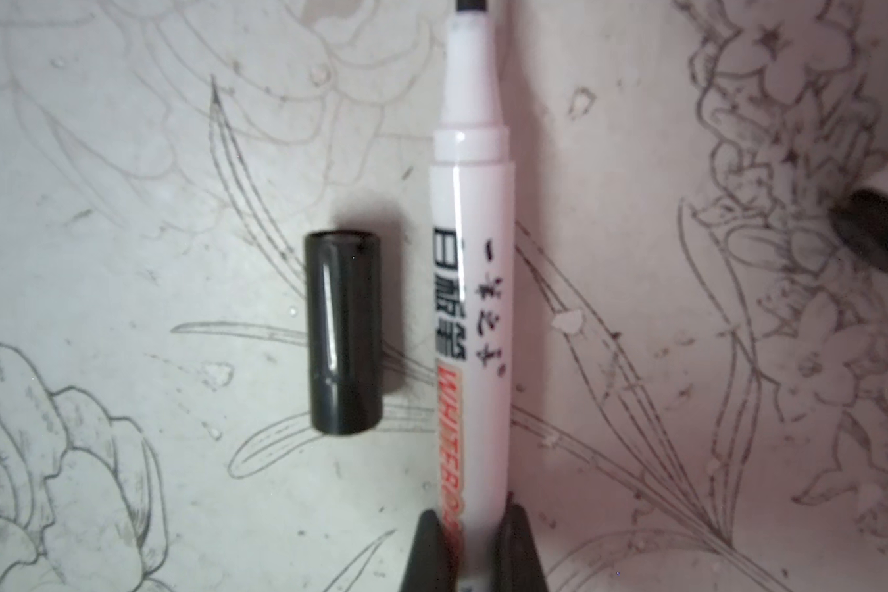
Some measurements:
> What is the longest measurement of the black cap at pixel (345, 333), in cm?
about 3.5 cm
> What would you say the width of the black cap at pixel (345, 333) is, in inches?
about 0.5 in
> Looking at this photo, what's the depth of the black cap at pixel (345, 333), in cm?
about 8.0 cm
